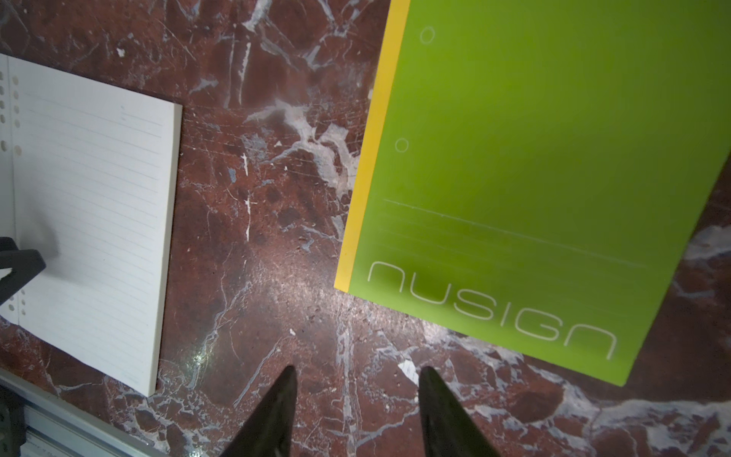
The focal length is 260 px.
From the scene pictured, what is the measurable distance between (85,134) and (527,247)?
288 mm

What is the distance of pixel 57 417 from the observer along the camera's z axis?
246mm

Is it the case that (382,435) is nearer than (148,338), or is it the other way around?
(382,435)

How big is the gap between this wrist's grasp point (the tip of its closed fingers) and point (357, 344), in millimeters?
67

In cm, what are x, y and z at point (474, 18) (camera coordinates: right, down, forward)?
(5.3, -9.0, 11.7)

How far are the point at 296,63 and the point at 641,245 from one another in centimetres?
18.8

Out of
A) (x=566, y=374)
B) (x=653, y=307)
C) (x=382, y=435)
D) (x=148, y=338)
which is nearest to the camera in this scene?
(x=653, y=307)

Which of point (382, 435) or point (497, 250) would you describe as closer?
point (497, 250)

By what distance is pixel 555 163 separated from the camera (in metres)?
0.12

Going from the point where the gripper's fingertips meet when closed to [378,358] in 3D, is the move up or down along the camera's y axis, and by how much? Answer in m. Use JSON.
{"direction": "down", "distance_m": 0.024}

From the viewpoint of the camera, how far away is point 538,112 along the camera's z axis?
11.7 cm

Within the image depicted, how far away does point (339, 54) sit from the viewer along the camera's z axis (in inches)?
5.40

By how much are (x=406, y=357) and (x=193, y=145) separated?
18.2 centimetres

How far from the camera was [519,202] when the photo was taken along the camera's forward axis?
0.403ft

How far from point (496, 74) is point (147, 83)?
20.7 cm

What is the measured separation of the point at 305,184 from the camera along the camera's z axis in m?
0.15

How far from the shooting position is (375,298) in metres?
0.15

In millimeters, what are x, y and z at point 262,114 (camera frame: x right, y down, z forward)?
(-56, -63, 151)

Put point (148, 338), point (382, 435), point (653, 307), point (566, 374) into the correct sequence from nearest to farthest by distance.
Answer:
point (653, 307) → point (566, 374) → point (382, 435) → point (148, 338)

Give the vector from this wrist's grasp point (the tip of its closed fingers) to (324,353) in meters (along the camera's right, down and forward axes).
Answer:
(-0.023, 0.025, 0.072)

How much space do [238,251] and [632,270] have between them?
211mm

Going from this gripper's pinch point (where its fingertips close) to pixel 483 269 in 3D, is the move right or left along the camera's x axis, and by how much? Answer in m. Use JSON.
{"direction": "right", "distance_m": 0.063}

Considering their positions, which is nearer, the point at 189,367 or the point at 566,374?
the point at 566,374

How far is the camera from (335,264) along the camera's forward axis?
0.16 meters

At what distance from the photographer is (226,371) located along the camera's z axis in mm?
189

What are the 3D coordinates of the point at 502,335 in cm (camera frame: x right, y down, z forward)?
(7.4, 5.1, 13.2)

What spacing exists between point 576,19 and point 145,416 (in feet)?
1.22
